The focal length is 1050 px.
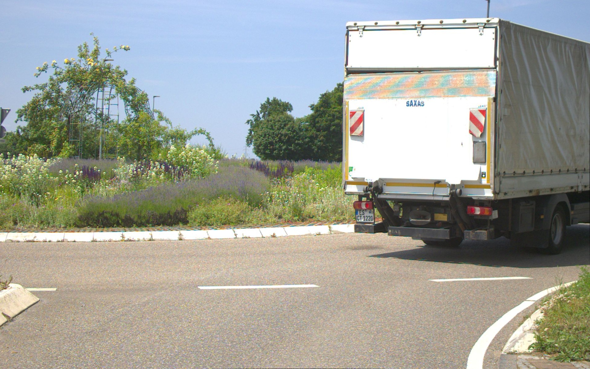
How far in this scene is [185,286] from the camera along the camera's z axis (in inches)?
502

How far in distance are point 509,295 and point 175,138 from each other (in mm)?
16863

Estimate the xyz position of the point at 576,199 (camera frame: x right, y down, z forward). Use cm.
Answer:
(540, 34, 2002)

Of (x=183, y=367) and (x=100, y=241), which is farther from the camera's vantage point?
(x=100, y=241)

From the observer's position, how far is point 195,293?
12.1 metres

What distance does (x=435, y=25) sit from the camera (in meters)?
15.3

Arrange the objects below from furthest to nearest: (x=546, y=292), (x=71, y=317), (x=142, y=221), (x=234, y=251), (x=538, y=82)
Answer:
(x=142, y=221) → (x=234, y=251) → (x=538, y=82) → (x=546, y=292) → (x=71, y=317)

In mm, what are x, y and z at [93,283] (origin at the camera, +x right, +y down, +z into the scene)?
(-2440, 1248, 12853)

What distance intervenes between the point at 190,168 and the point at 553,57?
1023cm

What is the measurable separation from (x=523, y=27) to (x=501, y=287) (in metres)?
4.26

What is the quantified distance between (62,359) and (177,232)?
36.0 ft

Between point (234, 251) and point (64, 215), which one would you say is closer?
point (234, 251)

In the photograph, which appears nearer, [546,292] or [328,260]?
[546,292]

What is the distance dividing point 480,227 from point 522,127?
1583mm

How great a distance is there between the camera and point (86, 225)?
1970 centimetres

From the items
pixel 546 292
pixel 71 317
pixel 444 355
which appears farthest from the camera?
pixel 546 292

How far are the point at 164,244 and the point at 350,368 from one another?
34.4 feet

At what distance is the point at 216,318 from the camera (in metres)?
10.2

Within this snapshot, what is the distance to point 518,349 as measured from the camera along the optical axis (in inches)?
345

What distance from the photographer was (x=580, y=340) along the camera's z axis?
8.79 meters

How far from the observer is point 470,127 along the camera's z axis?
48.2 ft

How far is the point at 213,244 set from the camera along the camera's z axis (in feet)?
59.7

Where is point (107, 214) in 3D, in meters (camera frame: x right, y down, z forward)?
(-3.47, 0.63, 19.67)
